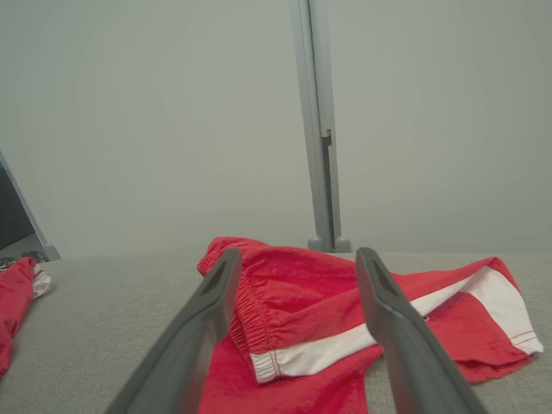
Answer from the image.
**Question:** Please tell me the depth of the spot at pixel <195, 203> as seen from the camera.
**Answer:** It's roughly 786 millimetres from the lens.

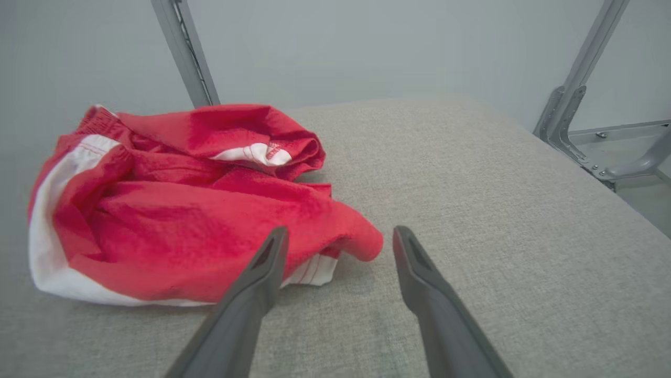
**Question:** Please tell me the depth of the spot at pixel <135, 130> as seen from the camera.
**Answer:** It's roughly 241 millimetres from the lens.

